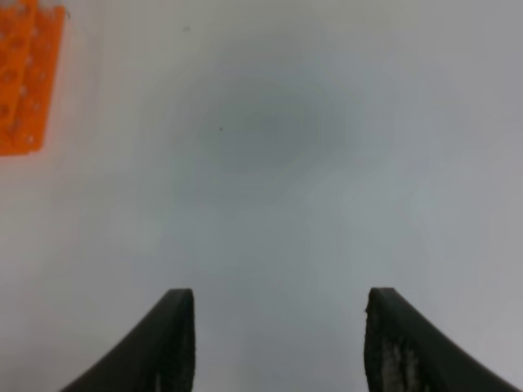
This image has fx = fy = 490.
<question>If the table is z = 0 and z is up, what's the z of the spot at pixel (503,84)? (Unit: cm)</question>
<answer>Its height is 0.0 cm.</answer>
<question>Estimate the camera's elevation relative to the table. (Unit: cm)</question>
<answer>It's 37.5 cm up.</answer>
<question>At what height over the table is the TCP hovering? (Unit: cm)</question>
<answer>I'd estimate 25.3 cm.</answer>
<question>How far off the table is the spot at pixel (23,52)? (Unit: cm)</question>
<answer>Its height is 4.8 cm.</answer>
